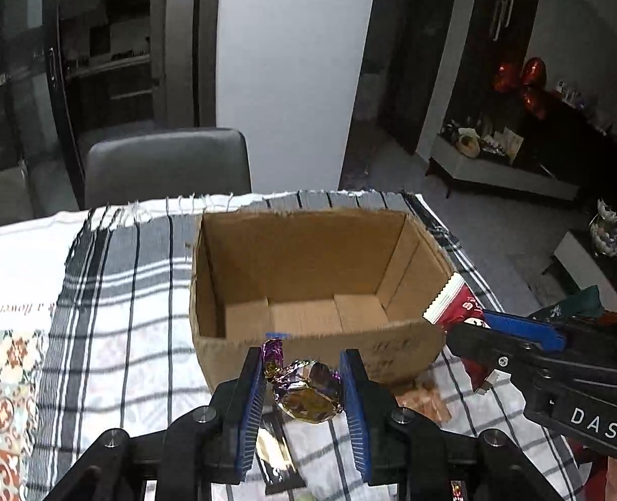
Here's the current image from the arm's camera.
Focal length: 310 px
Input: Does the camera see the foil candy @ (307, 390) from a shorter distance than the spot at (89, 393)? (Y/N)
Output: Y
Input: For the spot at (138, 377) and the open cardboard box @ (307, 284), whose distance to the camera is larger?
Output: open cardboard box @ (307, 284)
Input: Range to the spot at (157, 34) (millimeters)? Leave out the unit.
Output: 1047
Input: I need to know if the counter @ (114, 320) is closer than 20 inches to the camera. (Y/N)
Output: Y
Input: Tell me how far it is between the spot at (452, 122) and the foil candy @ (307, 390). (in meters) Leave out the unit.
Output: 2.632
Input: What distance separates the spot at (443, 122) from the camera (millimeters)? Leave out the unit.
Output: 2231
